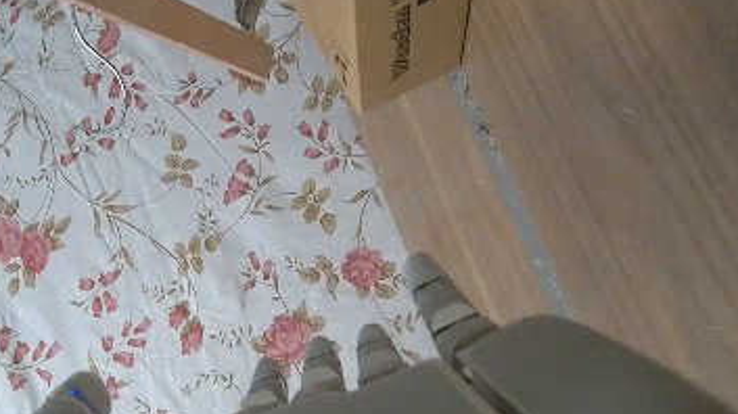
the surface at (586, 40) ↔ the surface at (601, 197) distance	6.4 centimetres
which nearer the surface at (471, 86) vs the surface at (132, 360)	The surface at (471, 86)
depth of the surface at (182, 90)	59.8 centimetres
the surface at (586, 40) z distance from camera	22.5 centimetres
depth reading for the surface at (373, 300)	56.1 centimetres
